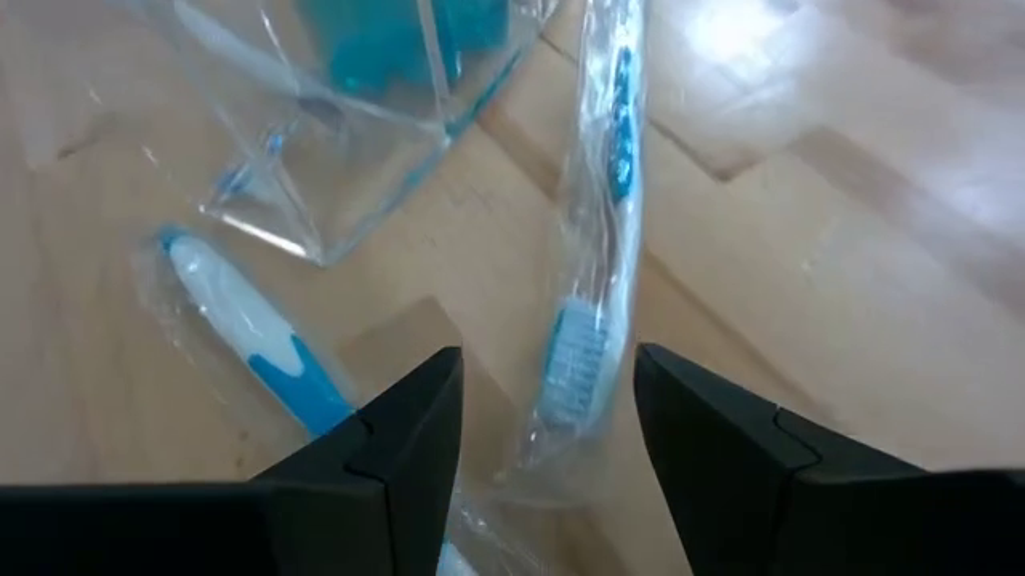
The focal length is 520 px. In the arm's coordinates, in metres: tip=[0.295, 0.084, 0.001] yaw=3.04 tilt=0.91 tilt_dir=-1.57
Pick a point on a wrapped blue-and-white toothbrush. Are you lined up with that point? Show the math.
Wrapped blue-and-white toothbrush: pixel (596, 272)
Spot straight below the gripper: (563, 395)
Gap right in the image ≈ 0.011 m
Gap up in the image ≈ 0.034 m
Image right, in the arm's axes = (cos(yaw), sin(yaw)) = (cos(3.04), sin(3.04)) = (-0.995, 0.101)
Image up, in the arm's axes = (-sin(yaw), cos(yaw)) = (-0.101, -0.995)
Move = gap right × image right + gap up × image up = 0.011 × (-0.995, 0.101) + 0.034 × (-0.101, -0.995) = (-0.014, -0.033) m
Goal = tip + move = (0.295, 0.084) + (-0.014, -0.033) = (0.281, 0.051) m
Length of the move = √((-0.014)² + (-0.033)²) = 0.036 m
Lined up (within 0.02 m)? 0.036 ≥ 0.02, so no
